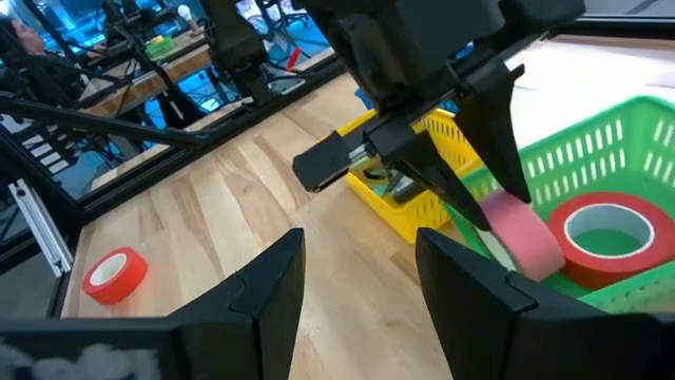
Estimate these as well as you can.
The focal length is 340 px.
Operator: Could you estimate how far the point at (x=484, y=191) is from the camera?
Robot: 24.7 cm
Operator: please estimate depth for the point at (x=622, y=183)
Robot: 25.3 cm
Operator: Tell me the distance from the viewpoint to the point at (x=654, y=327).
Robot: 3.9 cm
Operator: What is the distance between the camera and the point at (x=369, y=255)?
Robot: 29.8 cm
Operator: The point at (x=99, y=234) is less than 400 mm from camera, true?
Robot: no
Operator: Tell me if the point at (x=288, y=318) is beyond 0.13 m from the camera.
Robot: no
